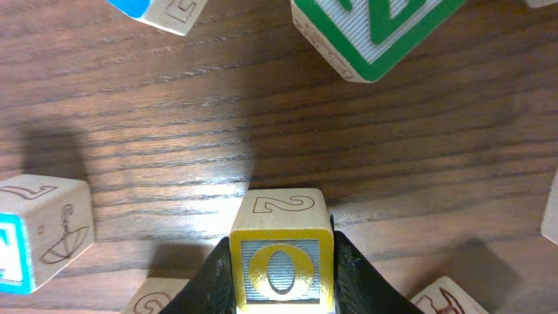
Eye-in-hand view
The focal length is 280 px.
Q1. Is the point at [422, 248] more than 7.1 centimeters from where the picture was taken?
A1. yes

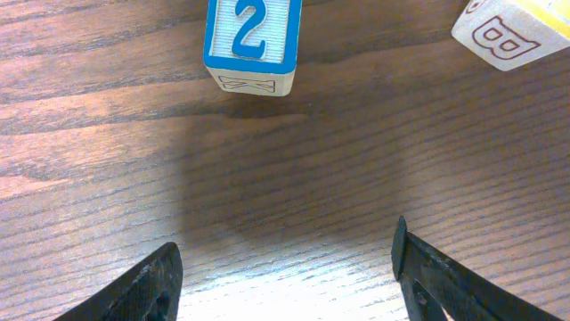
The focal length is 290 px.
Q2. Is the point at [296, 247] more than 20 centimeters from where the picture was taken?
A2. no

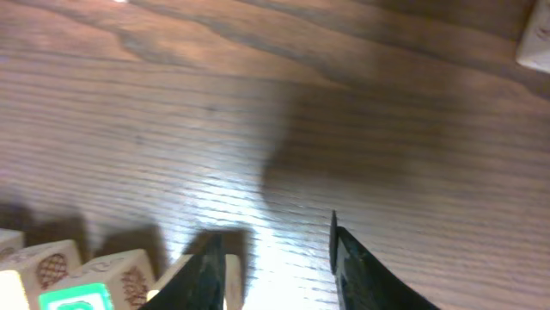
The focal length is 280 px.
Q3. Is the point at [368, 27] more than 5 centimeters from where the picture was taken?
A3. yes

